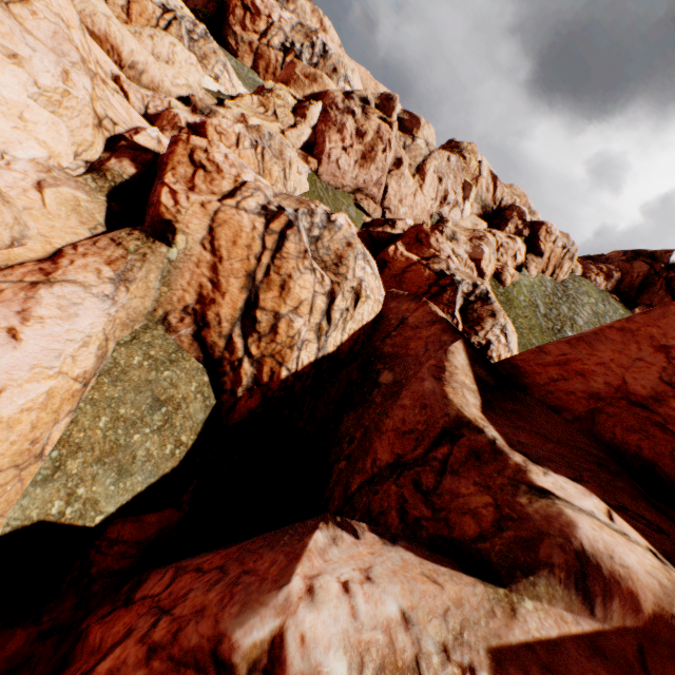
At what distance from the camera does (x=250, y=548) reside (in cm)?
717

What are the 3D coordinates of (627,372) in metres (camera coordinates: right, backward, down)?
(13.44, -15.66, 1.64)

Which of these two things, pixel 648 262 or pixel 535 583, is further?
pixel 648 262

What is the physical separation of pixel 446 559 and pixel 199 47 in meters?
47.8

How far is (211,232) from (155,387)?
619 centimetres

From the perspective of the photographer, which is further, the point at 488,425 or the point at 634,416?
the point at 634,416

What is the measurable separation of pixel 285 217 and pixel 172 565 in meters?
12.2

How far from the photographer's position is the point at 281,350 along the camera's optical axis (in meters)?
13.7

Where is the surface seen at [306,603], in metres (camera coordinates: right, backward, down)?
(-0.47, -5.12, 4.04)

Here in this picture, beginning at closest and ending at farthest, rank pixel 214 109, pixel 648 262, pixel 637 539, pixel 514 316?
pixel 637 539
pixel 214 109
pixel 514 316
pixel 648 262

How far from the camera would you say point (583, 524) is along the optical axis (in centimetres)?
727

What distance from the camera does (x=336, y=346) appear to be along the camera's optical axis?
15961 mm

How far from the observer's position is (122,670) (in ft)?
16.1

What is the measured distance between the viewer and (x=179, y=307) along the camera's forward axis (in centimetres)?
1294

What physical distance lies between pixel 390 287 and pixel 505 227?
31.5 metres

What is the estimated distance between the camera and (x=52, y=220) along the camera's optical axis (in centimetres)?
1134

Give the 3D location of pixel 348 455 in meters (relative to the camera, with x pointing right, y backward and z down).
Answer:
(0.43, -13.16, 4.58)

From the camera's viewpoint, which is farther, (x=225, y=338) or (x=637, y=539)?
(x=225, y=338)

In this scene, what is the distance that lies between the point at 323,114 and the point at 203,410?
24742 millimetres

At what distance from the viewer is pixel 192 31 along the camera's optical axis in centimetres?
3475

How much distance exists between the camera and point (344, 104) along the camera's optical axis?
26719mm

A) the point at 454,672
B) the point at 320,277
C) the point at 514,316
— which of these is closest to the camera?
the point at 454,672

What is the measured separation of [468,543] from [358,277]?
11.4 metres
